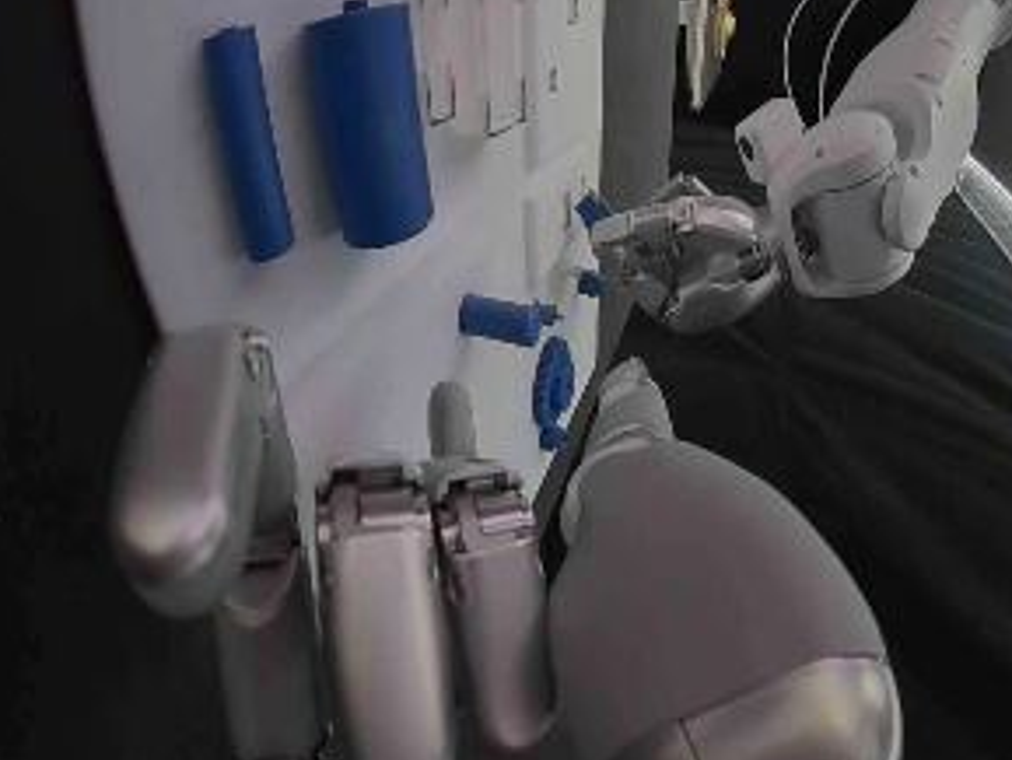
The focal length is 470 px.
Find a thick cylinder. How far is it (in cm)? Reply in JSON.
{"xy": [365, 92], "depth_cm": 11.2}
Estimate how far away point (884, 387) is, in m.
1.126
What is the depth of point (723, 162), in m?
2.020
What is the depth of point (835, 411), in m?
1.066
